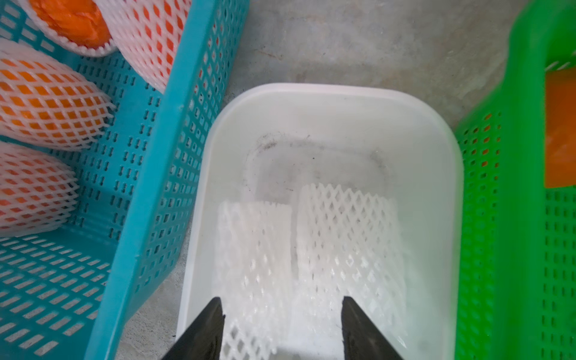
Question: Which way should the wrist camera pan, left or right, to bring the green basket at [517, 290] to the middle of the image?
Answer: right

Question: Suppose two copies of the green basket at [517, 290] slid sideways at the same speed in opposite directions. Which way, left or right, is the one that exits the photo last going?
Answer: left

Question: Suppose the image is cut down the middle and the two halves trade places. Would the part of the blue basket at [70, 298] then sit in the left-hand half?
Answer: no

